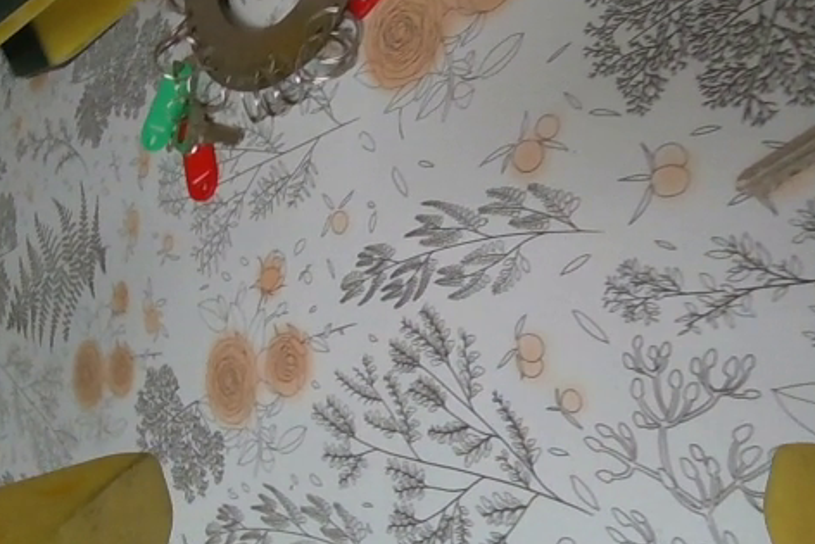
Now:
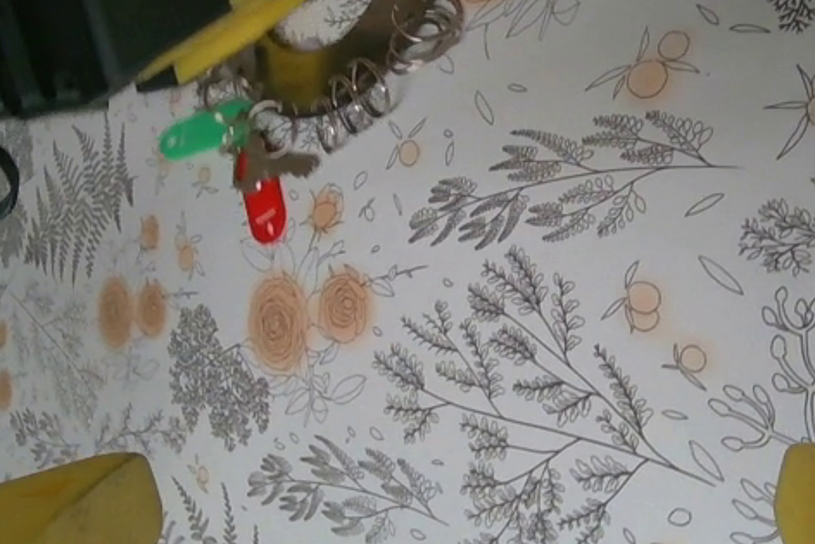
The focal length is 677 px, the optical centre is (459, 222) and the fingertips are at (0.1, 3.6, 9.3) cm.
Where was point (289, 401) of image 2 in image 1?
[241, 452]
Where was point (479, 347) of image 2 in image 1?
[399, 397]
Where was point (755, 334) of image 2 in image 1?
[618, 377]
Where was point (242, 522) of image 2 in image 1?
out of view
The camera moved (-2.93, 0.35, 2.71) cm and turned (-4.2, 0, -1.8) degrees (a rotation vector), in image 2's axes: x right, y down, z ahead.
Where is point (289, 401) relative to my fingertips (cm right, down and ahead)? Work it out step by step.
Same point in image 1: (241, 452)
Lens distortion: small
Corrected for the turn = (241, 452) rotated by (4.2, 0, 1.8) degrees = (239, 391)
Disparity in x = 239 − 289 = -50 px
Pixels from centre = 239 − 459 = -220 px
Depth = (focal length × move right − pixels from centre × move ahead) / disparity = (677 × (-2.93) − (-220) × 2.71) / (-50) = (-1983.61 − (-596.2)) / (-50) = -1387.41 / (-50) = 27.7 cm
Right of the camera = (x − centre x) × depth / focal length = (289 − 459) × 27.7 / 677 = -7.0 cm
Down from the camera = (y − centre y) × depth / focal length = (401 − 222) × 27.7 / 677 = 7.3 cm
From the fingertips = (right, down, depth) − fingertips = (-7.0, 7.3, 27.7) − (0.1, 3.6, 9.3) = (-7.1, 3.7, 18.4) cm
Would the fingertips close on that exact spot? no
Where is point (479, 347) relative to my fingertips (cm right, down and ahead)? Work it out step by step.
Same point in image 1: (399, 397)
Lens distortion: small
Corrected for the turn = (399, 397) rotated by (4.2, 0, 1.8) degrees = (395, 343)
Disparity in x = 395 − 479 = -84 px
Pixels from centre = 395 − 459 = -64 px
Depth = (focal length × move right − pixels from centre × move ahead) / disparity = (677 × (-2.93) − (-64) × 2.71) / (-84) = (-1983.61 − (-173.44)) / (-84) = -1810.17 / (-84) = 21.5 cm
Right of the camera = (x − centre x) × depth / focal length = (479 − 459) × 21.5 / 677 = 0.6 cm
Down from the camera = (y − centre y) × depth / focal length = (347 − 222) × 21.5 / 677 = 4.0 cm
From the fingertips = (right, down, depth) − fingertips = (0.6, 4.0, 21.5) − (0.1, 3.6, 9.3) = (0.5, 0.4, 12.2) cm
Would the fingertips close on that exact spot? no
